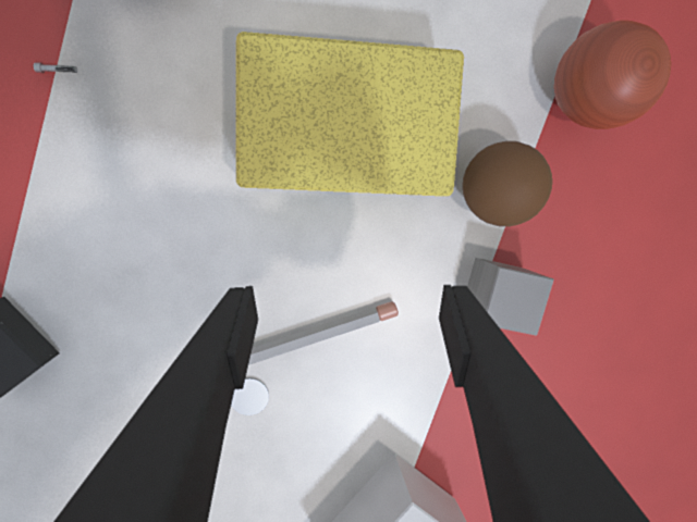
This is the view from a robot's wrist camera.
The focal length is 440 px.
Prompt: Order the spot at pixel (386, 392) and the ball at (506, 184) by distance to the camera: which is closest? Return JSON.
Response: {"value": "ball at (506, 184)"}

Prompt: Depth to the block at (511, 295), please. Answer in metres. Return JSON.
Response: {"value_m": 0.225}

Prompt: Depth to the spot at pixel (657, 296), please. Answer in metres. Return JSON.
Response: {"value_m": 0.271}

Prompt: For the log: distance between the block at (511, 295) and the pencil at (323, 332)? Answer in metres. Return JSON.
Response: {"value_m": 0.099}

